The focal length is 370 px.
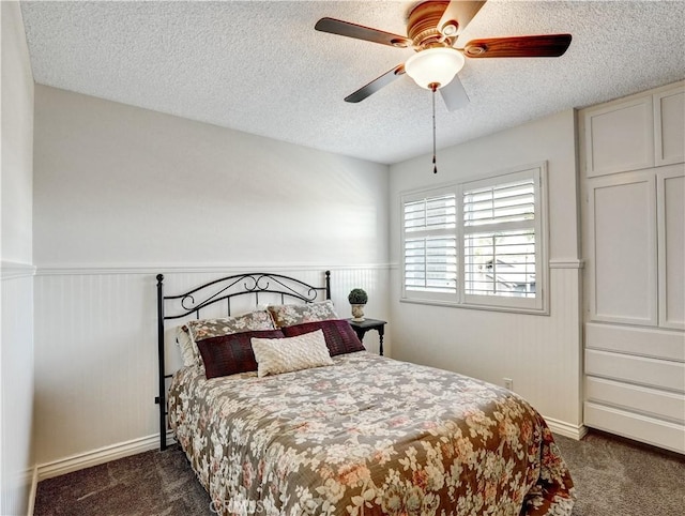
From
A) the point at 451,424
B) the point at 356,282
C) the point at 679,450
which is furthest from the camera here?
the point at 356,282

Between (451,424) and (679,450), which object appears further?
(679,450)

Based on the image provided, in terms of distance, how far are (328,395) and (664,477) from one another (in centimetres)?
218

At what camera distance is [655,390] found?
260 cm

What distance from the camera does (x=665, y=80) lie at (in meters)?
2.49

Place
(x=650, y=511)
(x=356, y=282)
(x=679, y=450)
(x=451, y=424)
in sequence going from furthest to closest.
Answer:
(x=356, y=282), (x=679, y=450), (x=650, y=511), (x=451, y=424)

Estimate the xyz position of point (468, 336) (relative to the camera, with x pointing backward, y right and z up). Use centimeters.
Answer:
(-362, 122, -76)

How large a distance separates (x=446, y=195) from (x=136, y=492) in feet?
11.4

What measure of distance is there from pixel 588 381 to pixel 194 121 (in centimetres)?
375

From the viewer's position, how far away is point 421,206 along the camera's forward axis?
412cm

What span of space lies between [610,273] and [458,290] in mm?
1262

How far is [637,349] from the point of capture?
2682 mm

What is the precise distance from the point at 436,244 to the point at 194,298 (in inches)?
95.2

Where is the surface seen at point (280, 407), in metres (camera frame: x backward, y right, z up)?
(-1.89, -0.31, -0.76)

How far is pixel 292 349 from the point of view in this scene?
2.61 m

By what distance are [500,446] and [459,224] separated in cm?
234

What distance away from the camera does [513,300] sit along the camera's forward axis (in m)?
3.27

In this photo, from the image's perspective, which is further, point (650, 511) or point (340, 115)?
point (340, 115)

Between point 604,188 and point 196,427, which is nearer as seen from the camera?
point 196,427

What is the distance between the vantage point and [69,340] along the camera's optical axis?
247 centimetres

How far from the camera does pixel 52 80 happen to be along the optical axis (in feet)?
7.82

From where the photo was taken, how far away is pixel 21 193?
191 cm

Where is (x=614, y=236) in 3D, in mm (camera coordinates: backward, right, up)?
(-2787, 2034, 164)
